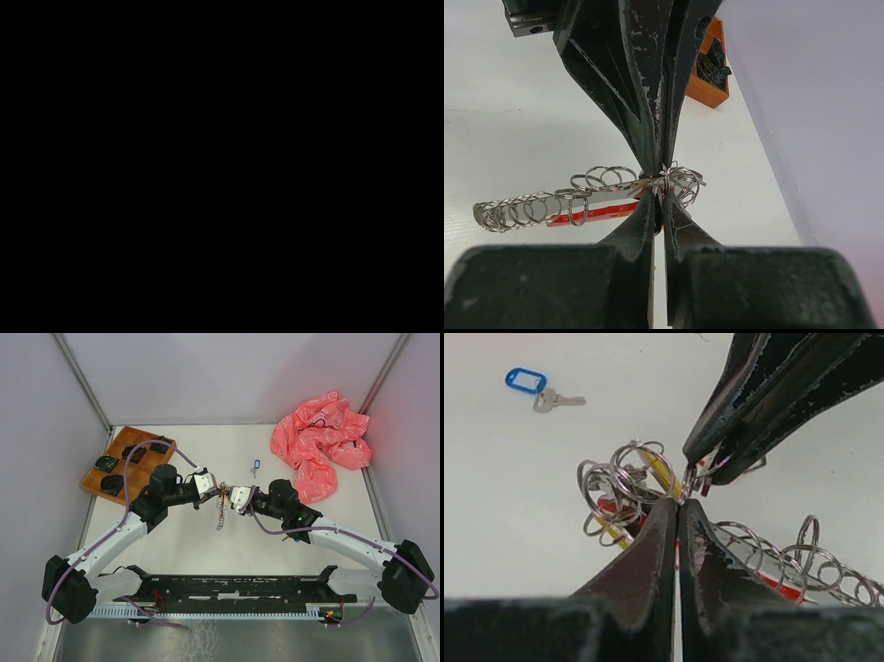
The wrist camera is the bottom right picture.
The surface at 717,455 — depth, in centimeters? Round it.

14cm.

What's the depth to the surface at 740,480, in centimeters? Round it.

38cm.

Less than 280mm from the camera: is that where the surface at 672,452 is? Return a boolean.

False

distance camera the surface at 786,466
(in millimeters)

374mm.

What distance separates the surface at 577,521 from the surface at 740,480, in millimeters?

136mm.

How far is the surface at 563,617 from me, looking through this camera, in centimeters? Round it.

3cm.

